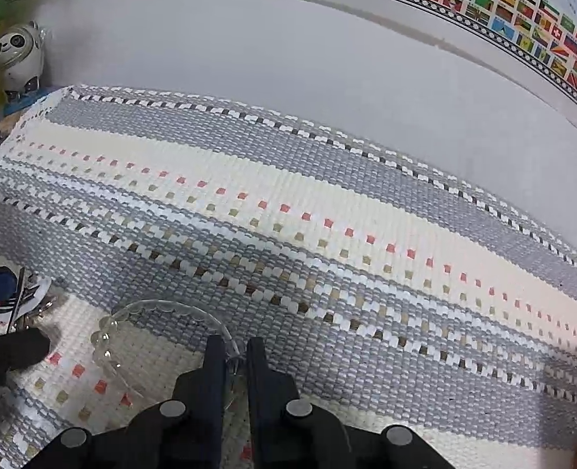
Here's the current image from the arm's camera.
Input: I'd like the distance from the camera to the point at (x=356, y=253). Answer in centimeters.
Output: The camera sees the point at (x=356, y=253) at a depth of 17.2 cm.
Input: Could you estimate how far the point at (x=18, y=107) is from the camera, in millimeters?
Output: Measured from the camera, the point at (x=18, y=107) is 253 mm away.
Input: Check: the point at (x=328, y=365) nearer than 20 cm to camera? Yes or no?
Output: Yes.
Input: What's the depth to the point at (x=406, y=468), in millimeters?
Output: In camera coordinates, the point at (x=406, y=468) has a depth of 56 mm.
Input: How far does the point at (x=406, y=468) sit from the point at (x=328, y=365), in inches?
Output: Going straight from the point at (x=328, y=365) to the point at (x=406, y=468) covers 2.9 in.
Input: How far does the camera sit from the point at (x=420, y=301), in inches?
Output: The range from the camera to the point at (x=420, y=301) is 6.3 in.
